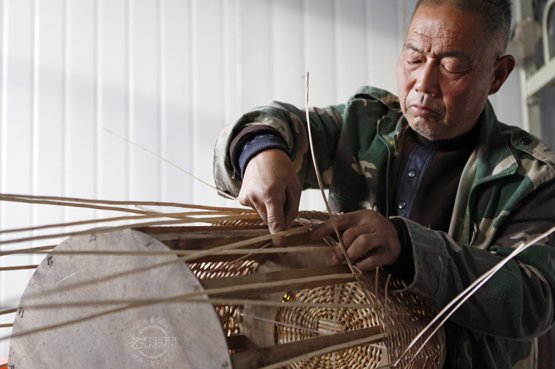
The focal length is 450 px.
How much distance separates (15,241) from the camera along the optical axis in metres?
0.42

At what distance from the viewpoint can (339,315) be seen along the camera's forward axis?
2.48 ft

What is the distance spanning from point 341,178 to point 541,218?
1.26ft

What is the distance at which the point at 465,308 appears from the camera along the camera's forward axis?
629 millimetres

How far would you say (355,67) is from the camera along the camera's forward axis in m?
2.25

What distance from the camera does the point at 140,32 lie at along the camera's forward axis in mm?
2283

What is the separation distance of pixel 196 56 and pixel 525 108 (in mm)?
1665

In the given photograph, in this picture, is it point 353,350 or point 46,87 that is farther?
point 46,87

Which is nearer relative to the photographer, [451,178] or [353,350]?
[353,350]

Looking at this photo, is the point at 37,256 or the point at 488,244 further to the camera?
the point at 37,256

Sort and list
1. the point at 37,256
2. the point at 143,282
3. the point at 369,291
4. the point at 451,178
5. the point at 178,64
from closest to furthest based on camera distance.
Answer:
the point at 143,282, the point at 369,291, the point at 451,178, the point at 37,256, the point at 178,64

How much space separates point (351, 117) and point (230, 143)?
0.33 metres

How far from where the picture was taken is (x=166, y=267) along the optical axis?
1.49 ft

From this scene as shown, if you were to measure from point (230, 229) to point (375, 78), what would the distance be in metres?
1.82

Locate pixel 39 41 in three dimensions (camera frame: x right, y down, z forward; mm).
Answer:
(-1222, -734, 2308)

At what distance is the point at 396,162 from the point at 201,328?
0.64 meters

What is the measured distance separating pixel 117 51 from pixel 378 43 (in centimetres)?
133

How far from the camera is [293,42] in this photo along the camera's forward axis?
227 centimetres

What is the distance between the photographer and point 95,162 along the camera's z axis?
2.26 m

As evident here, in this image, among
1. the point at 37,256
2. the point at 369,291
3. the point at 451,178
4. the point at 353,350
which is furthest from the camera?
the point at 37,256

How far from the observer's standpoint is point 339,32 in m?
2.26

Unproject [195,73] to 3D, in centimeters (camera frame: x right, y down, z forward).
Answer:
(-41, -56, 226)

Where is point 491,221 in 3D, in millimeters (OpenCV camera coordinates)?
(396, 68, 816)
